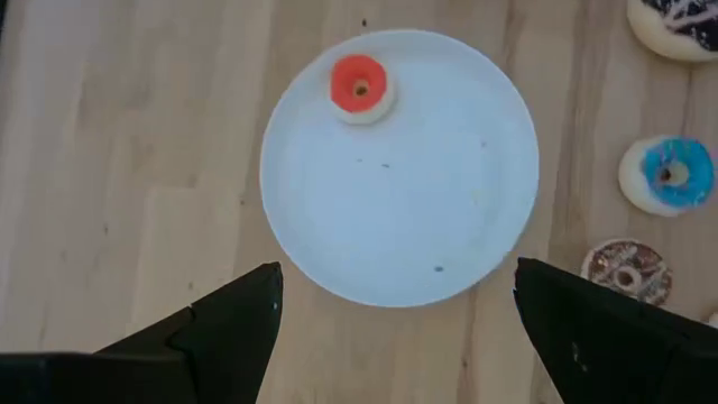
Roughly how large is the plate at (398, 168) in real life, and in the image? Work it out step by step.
Actual size ≈ 21.2 cm
Edge pixels: (260, 168), (539, 168)
Apparent size = 539 − 260 = 279 px
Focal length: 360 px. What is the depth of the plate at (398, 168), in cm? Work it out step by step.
Distance = focal length × actual size ÷ apparent size = 360 × 21.2 ÷ 279 = 27.4 cm
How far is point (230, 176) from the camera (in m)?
0.32
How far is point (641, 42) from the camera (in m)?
0.26
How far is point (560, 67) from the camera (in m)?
0.27
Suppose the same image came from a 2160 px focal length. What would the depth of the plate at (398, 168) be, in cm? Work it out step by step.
Distance = focal length × actual size ÷ apparent size = 2160 × 21.2 ÷ 279 = 164.1 cm
